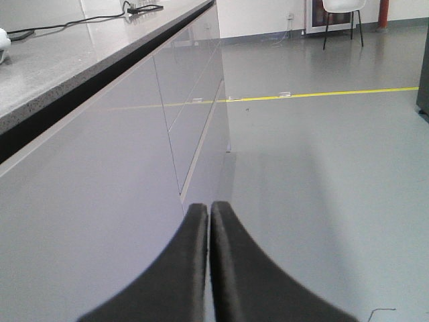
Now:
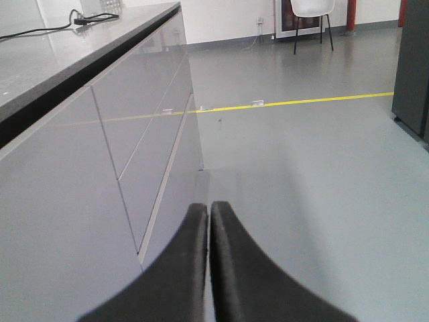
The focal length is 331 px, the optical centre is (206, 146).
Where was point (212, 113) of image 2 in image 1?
[240, 103]
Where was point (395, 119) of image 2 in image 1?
[420, 112]
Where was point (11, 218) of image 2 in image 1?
[110, 133]
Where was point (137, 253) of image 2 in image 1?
[179, 193]
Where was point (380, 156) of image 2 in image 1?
[400, 145]
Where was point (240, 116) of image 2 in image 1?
[267, 106]
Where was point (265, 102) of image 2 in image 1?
[291, 94]
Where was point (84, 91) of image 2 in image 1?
[147, 60]
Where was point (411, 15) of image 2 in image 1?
out of view
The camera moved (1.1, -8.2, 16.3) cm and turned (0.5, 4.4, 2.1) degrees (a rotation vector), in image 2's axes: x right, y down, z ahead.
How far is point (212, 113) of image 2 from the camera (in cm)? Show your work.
Same point in image 1: (240, 103)
Lens distortion: small
With the camera's turn undone = (240, 103) rotated by (-0.5, -4.4, -2.1) degrees = (213, 105)
Shift in y = 105 - 113 = -8 px, too small to triangulate
Depth by eye ≈ 268.3 cm
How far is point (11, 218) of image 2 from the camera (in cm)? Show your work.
Same point in image 1: (110, 133)
Lens distortion: small
With the camera's turn undone = (110, 133) rotated by (-0.5, -4.4, -2.1) degrees = (81, 140)
Shift in y = 140 - 218 = -78 px
Pixels from centre = 140 - 146 = -6 px
Depth = (focal length * move down - pixels from centre * move ahead) / shift = (331 * (-8.2) - (-6) * 16.3) / (-78) = (-2714.2 - (-97.8)) / (-78) = -2616.4 / (-78) = 33.5 cm
